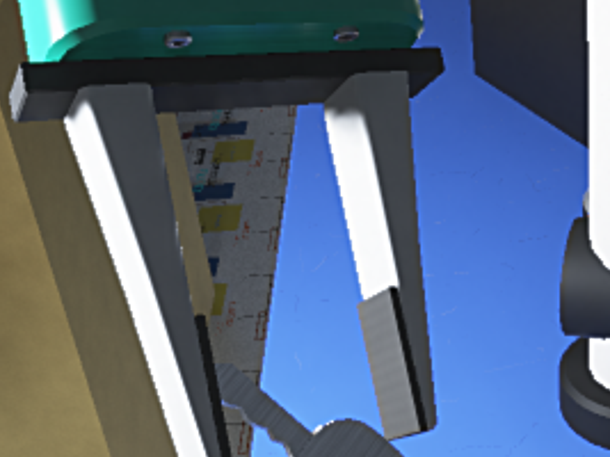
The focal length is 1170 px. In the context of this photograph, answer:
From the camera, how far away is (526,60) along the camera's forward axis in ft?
3.536

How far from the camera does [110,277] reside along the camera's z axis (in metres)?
1.829

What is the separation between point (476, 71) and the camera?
46.37 inches

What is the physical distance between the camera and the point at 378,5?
23.2cm

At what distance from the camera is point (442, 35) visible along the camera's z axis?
1.273 metres

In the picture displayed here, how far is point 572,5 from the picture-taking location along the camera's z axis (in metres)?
0.977

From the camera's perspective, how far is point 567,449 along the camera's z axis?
72.0 cm
